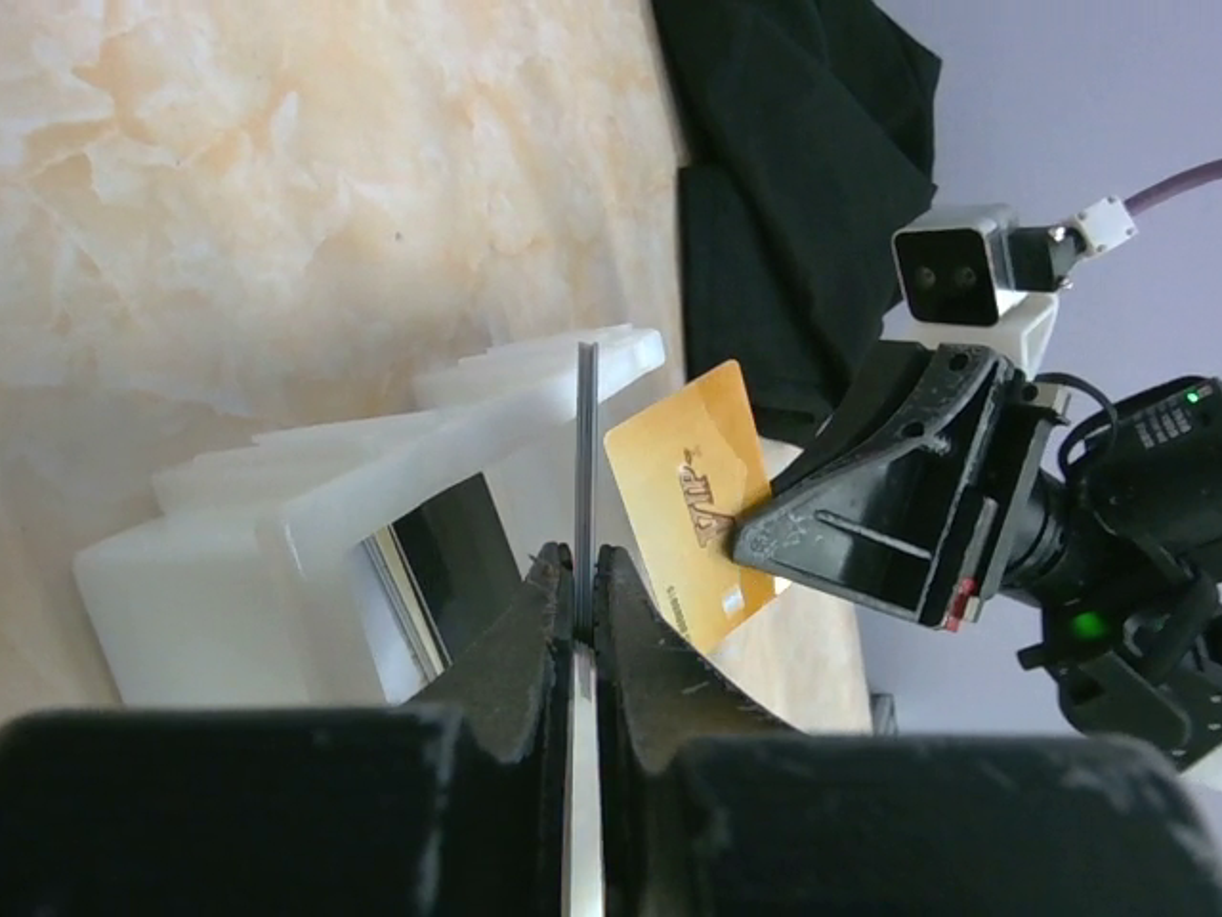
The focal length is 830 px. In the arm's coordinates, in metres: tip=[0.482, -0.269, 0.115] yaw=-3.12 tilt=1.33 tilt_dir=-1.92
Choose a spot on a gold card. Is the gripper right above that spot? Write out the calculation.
Gold card: at (682, 449)
Going straight down, the gripper lands at: (255, 593)
Gap right in the image ≈ 0.091 m
Gap up in the image ≈ 0.047 m
Image right, in the arm's axes = (cos(yaw), sin(yaw)) = (cos(-3.12), sin(-3.12)) = (-1.000, -0.022)
Image up, in the arm's axes = (-sin(yaw), cos(yaw)) = (0.022, -1.000)
Move = gap right * image right + gap up * image up = 0.091 * (-1.000, -0.022) + 0.047 * (0.022, -1.000) = (-0.090, -0.049) m
Goal = tip + move = (0.482, -0.269) + (-0.090, -0.049) = (0.392, -0.318) m
Distance to move = sqrt((-0.090)^2 + (-0.049)^2) = 0.102 m
Lined up (within 0.02 m)? 0.102 >= 0.02, so no
